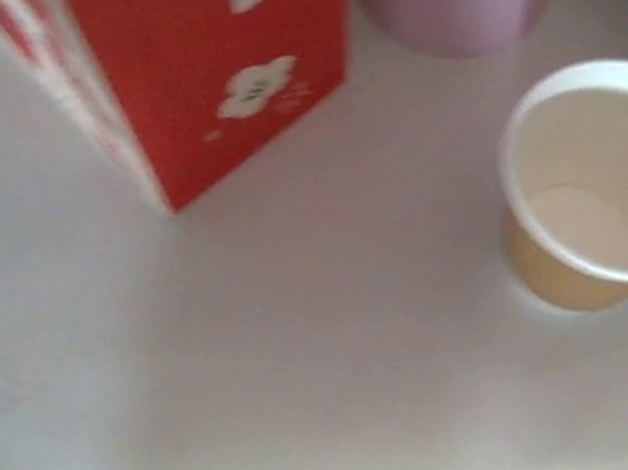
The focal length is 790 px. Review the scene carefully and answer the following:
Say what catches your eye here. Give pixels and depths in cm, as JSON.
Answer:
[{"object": "open cup", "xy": [621, 186], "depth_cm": 33.3}]

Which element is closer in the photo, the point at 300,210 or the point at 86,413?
the point at 86,413

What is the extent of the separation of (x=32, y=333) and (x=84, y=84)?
0.12 meters

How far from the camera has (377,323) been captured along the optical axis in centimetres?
34.4

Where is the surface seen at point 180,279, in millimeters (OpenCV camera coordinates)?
(-57, 20, 358)

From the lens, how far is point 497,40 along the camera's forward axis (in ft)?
1.26

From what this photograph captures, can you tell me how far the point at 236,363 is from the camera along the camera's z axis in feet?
1.12

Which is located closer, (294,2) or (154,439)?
(294,2)

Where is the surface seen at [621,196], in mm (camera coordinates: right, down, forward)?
(138, -18, 339)

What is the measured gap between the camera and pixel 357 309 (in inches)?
13.65

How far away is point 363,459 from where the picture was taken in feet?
1.06

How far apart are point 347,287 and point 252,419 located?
0.07 m

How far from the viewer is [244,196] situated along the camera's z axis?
0.37 metres

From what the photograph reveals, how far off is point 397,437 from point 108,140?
0.574 ft

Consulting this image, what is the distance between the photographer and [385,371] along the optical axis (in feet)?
1.10

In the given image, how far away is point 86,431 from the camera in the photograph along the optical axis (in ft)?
1.10

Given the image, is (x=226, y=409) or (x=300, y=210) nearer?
(x=226, y=409)

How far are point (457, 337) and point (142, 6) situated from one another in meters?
0.19
